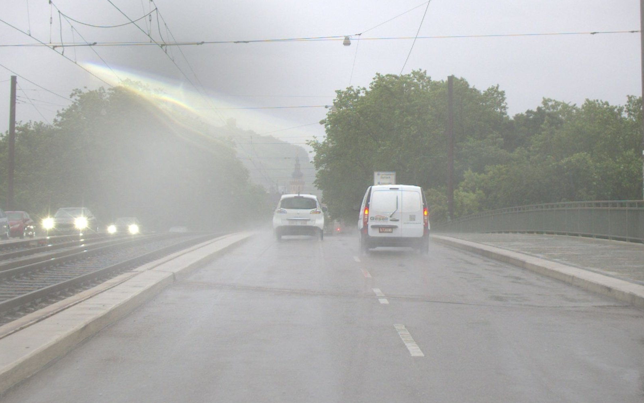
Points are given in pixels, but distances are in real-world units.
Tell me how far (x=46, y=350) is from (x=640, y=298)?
9.57 m

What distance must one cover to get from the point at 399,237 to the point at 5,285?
14.1 m

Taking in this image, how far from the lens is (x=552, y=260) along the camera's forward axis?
92.2 ft

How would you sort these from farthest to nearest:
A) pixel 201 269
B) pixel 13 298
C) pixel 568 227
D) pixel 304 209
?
pixel 568 227 → pixel 304 209 → pixel 201 269 → pixel 13 298

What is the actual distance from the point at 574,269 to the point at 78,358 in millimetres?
13920

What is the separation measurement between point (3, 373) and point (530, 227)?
51.9 metres

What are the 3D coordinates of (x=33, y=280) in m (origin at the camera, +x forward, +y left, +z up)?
(23.18, 4.85, -1.32)

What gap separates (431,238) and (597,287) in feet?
41.4

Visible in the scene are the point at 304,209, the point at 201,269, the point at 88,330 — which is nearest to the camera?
the point at 88,330

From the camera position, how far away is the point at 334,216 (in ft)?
157

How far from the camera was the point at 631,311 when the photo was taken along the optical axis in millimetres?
18002

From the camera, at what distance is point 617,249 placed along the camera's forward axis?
4226cm

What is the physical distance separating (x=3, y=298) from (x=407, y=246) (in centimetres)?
1626

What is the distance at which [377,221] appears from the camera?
3408 cm

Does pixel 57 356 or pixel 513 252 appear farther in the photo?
pixel 513 252

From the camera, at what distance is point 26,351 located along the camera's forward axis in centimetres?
1140

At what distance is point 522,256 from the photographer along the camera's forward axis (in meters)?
30.5

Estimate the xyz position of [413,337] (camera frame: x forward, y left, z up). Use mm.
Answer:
(14339, -957, -1406)

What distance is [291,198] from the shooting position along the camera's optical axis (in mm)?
47793

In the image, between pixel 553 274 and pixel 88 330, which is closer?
pixel 88 330

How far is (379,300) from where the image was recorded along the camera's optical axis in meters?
19.4

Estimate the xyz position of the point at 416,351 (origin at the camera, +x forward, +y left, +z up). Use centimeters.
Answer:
(1320, -91, -143)

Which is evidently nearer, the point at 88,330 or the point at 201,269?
the point at 88,330
